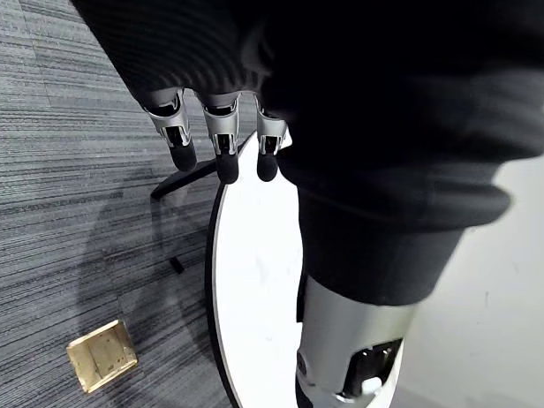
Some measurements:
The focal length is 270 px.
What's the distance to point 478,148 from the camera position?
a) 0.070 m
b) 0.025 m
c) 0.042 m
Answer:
c)
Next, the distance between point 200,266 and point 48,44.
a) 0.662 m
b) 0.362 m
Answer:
a)
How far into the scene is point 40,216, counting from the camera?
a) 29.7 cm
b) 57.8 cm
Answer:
b)
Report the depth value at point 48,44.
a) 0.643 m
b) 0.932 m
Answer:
a)
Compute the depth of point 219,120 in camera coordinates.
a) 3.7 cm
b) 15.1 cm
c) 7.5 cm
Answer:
b)
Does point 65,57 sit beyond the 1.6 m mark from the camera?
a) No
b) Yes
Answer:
a)
